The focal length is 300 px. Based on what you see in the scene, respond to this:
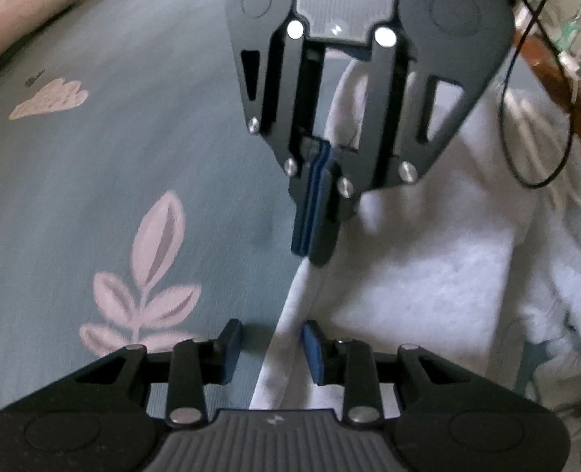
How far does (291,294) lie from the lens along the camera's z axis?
0.157 meters

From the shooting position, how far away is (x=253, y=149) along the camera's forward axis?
21.0 cm

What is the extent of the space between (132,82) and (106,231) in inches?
6.67

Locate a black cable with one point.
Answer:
[507, 154]

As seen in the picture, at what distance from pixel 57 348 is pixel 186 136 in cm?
17.6

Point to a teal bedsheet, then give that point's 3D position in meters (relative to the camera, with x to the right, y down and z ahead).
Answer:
(75, 225), at (-0.151, -0.010, 0.176)

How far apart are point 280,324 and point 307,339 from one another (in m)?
0.023

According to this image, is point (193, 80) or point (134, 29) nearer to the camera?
point (193, 80)

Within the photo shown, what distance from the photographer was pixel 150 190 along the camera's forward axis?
0.190 metres

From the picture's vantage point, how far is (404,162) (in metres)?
0.104

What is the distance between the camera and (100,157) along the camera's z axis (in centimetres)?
20.2

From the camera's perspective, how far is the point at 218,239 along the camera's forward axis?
0.178 m

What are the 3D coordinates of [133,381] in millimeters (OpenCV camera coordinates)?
(-43, 40, 69)

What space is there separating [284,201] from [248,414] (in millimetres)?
148

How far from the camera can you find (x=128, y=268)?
16.6 cm

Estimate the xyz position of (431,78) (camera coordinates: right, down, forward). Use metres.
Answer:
(0.047, -0.053, 0.083)

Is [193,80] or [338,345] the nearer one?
[338,345]

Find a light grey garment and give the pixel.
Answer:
(419, 274)

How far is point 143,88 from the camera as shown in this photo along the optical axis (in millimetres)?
240

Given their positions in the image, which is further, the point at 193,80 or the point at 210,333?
the point at 193,80
